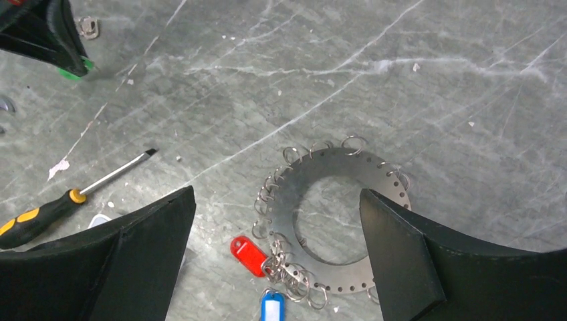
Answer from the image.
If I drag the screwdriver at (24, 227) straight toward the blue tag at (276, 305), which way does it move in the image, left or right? Right
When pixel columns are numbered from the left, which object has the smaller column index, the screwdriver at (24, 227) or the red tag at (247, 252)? The screwdriver
